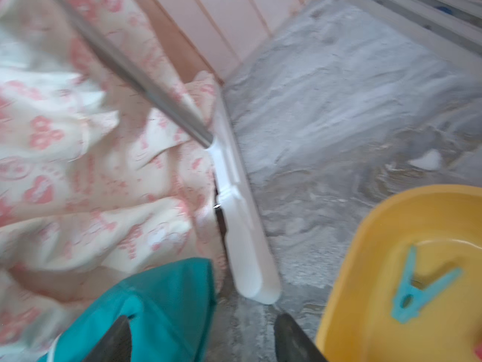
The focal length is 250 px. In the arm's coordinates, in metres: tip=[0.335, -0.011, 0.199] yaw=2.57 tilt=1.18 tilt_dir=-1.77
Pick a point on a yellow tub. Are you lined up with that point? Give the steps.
Yellow tub: pixel (361, 276)
Spot straight below the gripper: (333, 346)
Gap right in the image ~ 0.030 m
Gap up in the image ~ 0.042 m
Image right, in the arm's axes = (cos(yaw), sin(yaw)) = (cos(2.57), sin(2.57)) = (-0.841, 0.541)
Image up, in the arm's axes = (-sin(yaw), cos(yaw)) = (-0.541, -0.841)
Move = gap right * image right + gap up * image up = 0.030 * (-0.841, 0.541) + 0.042 * (-0.541, -0.841) = (-0.048, -0.019) m
Target = tip + move = (0.335, -0.011) + (-0.048, -0.019) = (0.287, -0.030) m
Distance to move = sqrt((-0.048)**2 + (-0.019)**2) = 0.052 m
Lined up (within 0.02 m)? 0.052 >= 0.02, so no
